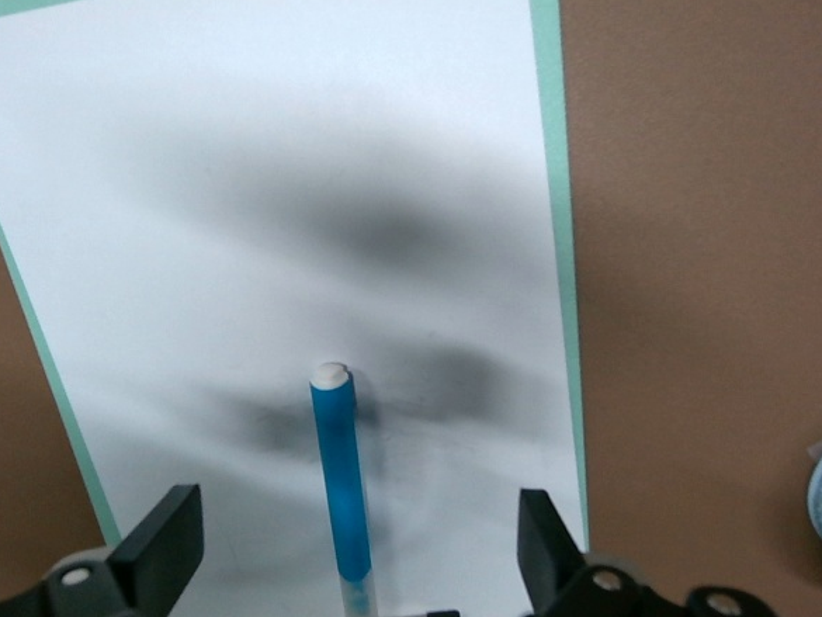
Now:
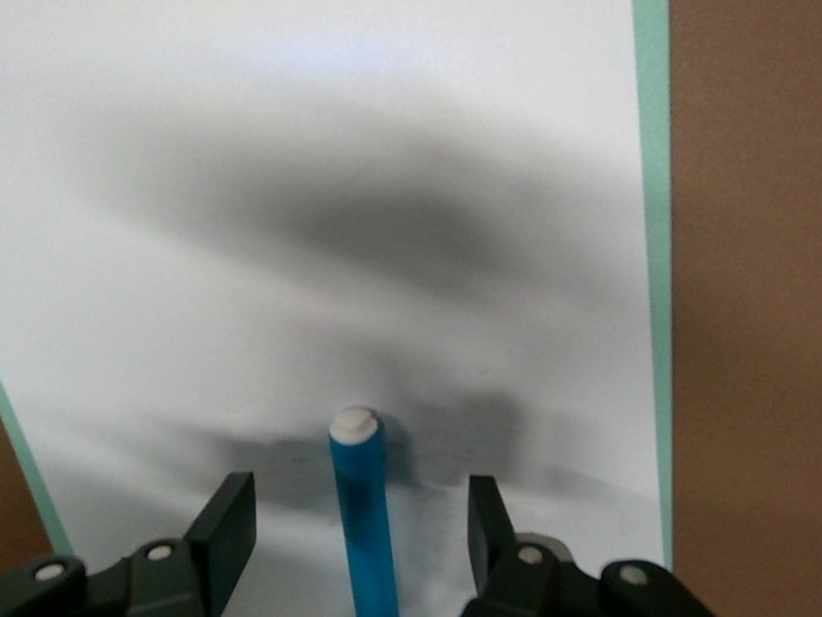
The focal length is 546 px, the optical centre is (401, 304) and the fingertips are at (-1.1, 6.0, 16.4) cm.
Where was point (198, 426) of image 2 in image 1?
[205, 379]
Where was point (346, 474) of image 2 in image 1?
[324, 417]
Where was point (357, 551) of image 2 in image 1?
[333, 484]
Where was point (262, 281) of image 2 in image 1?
[259, 262]
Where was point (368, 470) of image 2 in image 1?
[342, 415]
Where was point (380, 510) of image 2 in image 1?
[351, 450]
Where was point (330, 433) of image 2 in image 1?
[311, 383]
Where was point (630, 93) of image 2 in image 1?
[536, 120]
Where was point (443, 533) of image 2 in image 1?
[403, 468]
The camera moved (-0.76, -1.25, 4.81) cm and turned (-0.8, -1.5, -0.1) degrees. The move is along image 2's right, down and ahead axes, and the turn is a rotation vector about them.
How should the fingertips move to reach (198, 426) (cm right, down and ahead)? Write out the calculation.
Match in image 1: (205, 379)
Lens distortion: small
Without the rotation = (205, 379) rotated by (0.8, 1.5, 0.1) degrees = (221, 370)
Disparity in y = 370 - 426 = -56 px
Pixels from centre = 370 - 304 = 66 px
Depth = (focal length * move down - pixels from centre * move ahead) / disparity = (546 * (-1.25) - 66 * 4.81) / (-56) = (-682.5 - 317.46) / (-56) = -999.96 / (-56) = 17.9 cm
Right of the camera = (x - centre x) * depth / focal length = (198 - 401) * 17.9 / 546 = -6.7 cm
Down from the camera = (y - centre y) * depth / focal length = (426 - 304) * 17.9 / 546 = 4.0 cm
From the fingertips = (right, down, depth) - fingertips = (-6.7, 4.0, 17.9) - (-1.1, 6.0, 16.4) = (-5.6, -2.0, 1.5) cm
If I closed now, would that point be between the fingertips? no
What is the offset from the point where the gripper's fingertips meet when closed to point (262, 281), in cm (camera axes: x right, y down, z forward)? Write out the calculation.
Match in image 1: (259, 262)
Lens distortion: small
Without the rotation = (259, 262) rotated by (0.8, 1.5, 0.1) degrees = (274, 254)
Disparity in y = 254 - 281 = -27 px
Pixels from centre = 254 - 304 = -50 px
Depth = (focal length * move down - pixels from centre * move ahead) / disparity = (546 * (-1.25) - (-50) * 4.81) / (-27) = (-682.5 - (-240.5)) / (-27) = -442 / (-27) = 16.4 cm
Right of the camera = (x - centre x) * depth / focal length = (262 - 401) * 16.4 / 546 = -4.2 cm
Down from the camera = (y - centre y) * depth / focal length = (281 - 304) * 16.4 / 546 = -0.7 cm
From the fingertips = (right, down, depth) - fingertips = (-4.2, -0.7, 16.4) - (-1.1, 6.0, 16.4) = (-3.1, -6.7, 0.0) cm
If I closed now, would that point be between the fingertips? no
